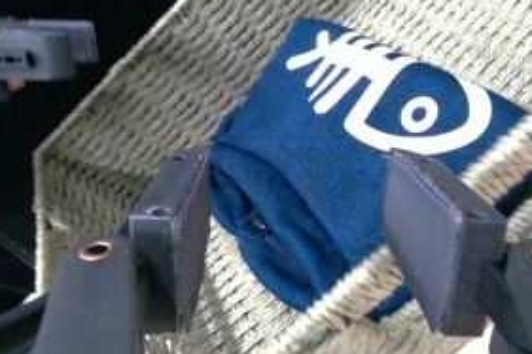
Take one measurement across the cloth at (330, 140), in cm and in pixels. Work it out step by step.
Actual size ≈ 15.6 cm
Edges: (229, 231), (418, 63)
Size in pixels = √((418 − 229)² + (231 − 63)²) = 253 px
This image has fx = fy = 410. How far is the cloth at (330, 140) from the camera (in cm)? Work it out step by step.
Depth = focal length × actual size ÷ size in pixels = 410 × 15.6 ÷ 253 = 25.3 cm
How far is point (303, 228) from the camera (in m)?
0.235
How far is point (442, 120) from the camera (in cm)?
21.7
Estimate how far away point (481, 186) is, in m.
0.125
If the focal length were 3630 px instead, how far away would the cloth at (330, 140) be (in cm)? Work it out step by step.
Depth = focal length × actual size ÷ size in pixels = 3630 × 15.6 ÷ 253 = 223.8 cm
